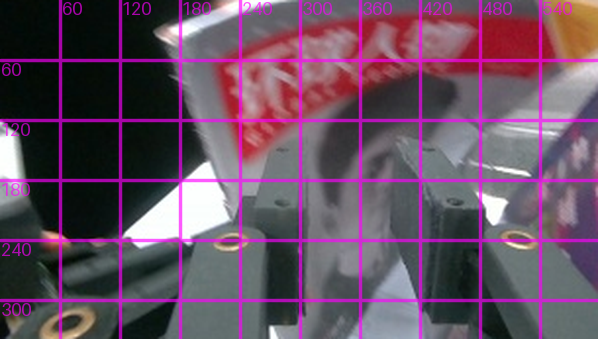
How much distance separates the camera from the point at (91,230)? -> Approx. 137.9 cm
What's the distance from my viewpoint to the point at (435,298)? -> Approx. 8.0 cm
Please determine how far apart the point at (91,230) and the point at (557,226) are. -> Approx. 141.3 cm
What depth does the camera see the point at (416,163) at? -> Approx. 9.0 cm
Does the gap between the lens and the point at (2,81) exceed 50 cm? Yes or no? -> Yes
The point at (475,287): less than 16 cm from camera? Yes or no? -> Yes
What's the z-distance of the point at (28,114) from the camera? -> Approx. 114.8 cm
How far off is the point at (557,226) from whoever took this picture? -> Approx. 21.8 cm
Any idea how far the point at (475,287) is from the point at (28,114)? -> Approx. 132.1 cm
